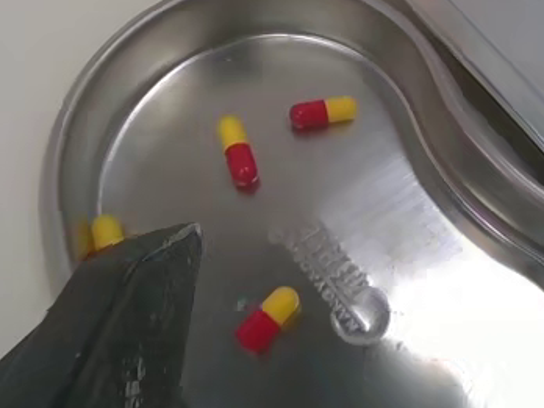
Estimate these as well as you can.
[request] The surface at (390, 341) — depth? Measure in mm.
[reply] roughly 158 millimeters
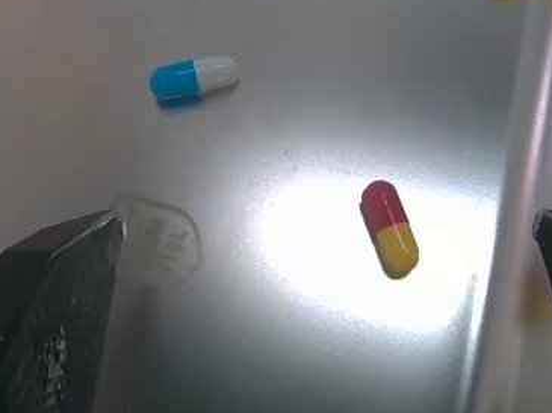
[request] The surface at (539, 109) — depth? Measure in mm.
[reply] roughly 136 millimeters
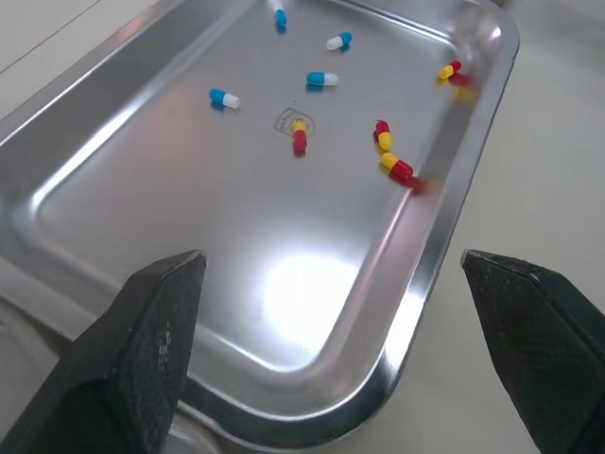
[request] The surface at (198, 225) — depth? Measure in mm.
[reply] roughly 188 millimeters
